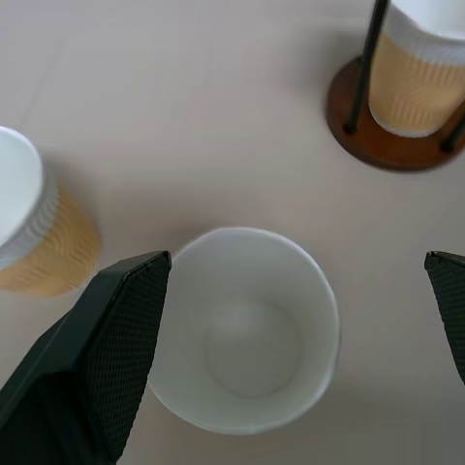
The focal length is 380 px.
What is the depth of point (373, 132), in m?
0.26
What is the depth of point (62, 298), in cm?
23.5
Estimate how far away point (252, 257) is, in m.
0.17
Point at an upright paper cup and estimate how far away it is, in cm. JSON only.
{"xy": [243, 326], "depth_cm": 22.2}
